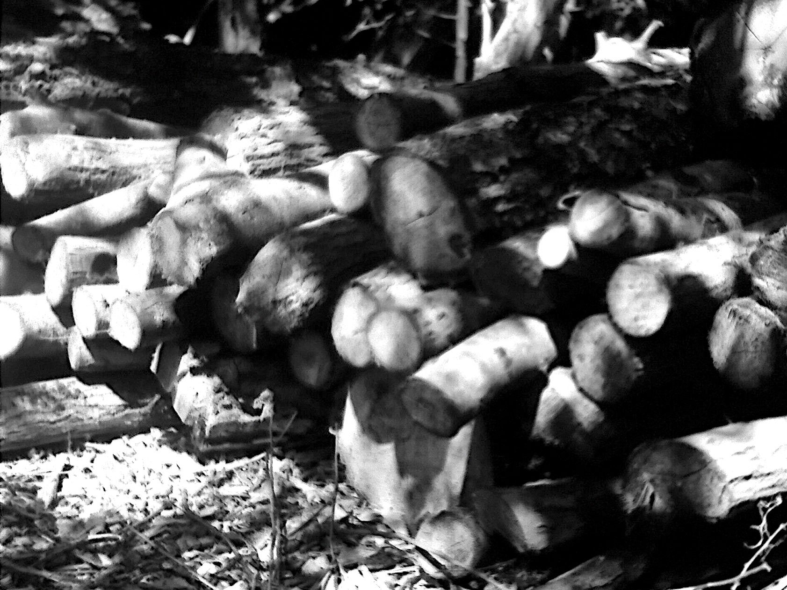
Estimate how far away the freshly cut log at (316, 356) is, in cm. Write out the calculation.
Endpoints: (297, 334), (328, 388)
Physical size ≈ 17.4 cm
Apparent size = √((328 − 297)² + (388 − 334)²) = 62 px
Focal length ≈ 1100 px
Distance from the camera = focal length × physical size ÷ apparent size = 1100 × 17.4 ÷ 62 = 308.7 cm
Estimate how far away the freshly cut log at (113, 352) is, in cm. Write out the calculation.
Endpoints: (67, 347), (149, 367)
Physical size ≈ 25.6 cm
Apparent size = √((149 − 67)² + (367 − 347)²) = 84 px
Distance from the camera = focal length × physical size ÷ apparent size = 1100 × 25.6 ÷ 84 = 335.2 cm
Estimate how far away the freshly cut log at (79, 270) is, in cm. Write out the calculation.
Endpoints: (44, 274), (117, 274)
Physical size ≈ 22.3 cm
Apparent size = 117 − 44 = 73 px
Distance from the camera = focal length × physical size ÷ apparent size = 1100 × 22.3 ÷ 73 = 336.0 cm
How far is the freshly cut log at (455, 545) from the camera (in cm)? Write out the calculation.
Endpoints: (424, 520), (478, 564)
Physical size ≈ 16.5 cm
Apparent size = √((478 − 424)² + (564 − 520)²) = 70 px
Distance from the camera = focal length × physical size ÷ apparent size = 1100 × 16.5 ÷ 70 = 259.3 cm
